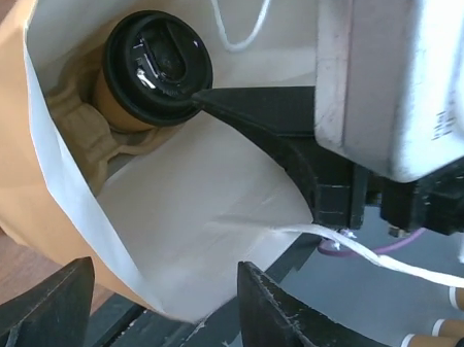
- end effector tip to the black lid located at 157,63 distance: 8 in
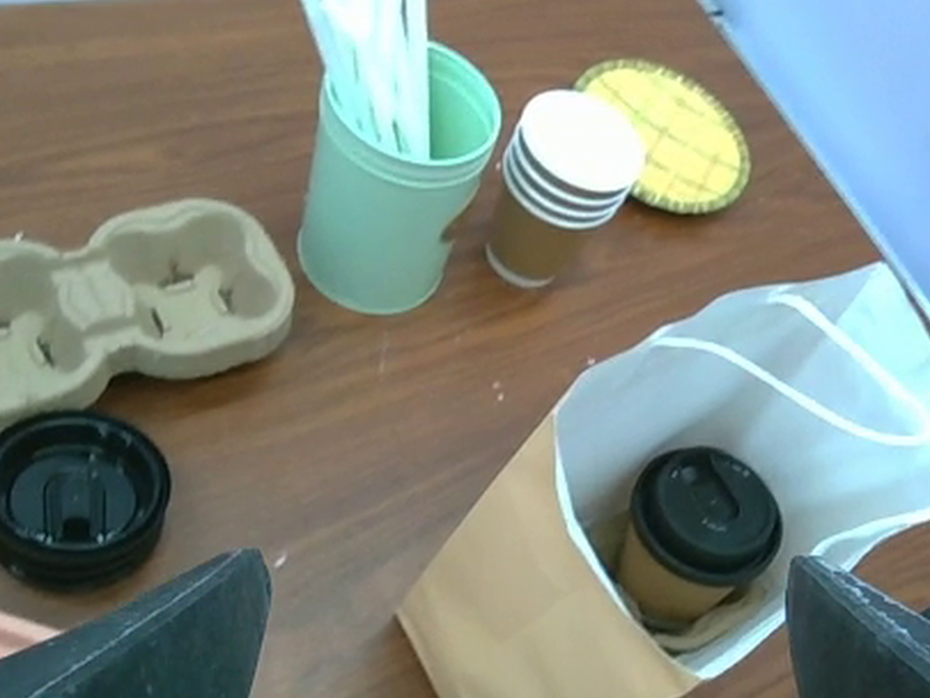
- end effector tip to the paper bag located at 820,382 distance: 15 in
